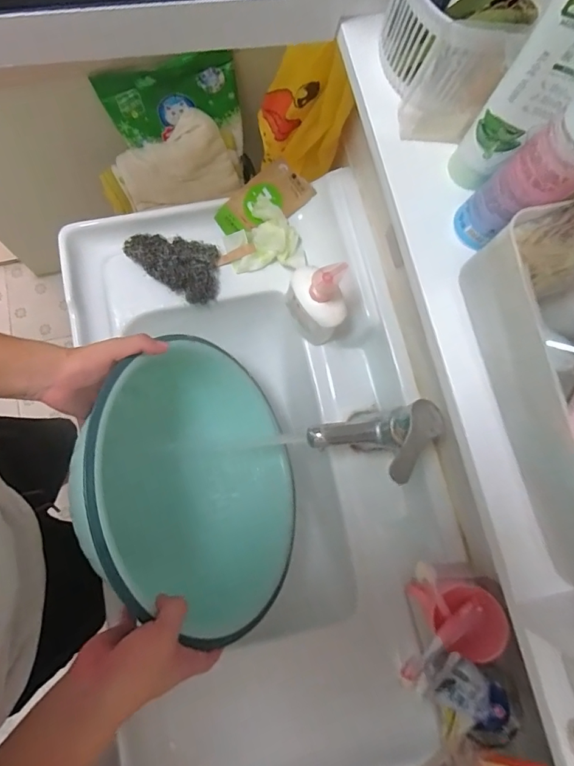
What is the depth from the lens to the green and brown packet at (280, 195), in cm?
72.3
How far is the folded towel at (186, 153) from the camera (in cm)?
92.4
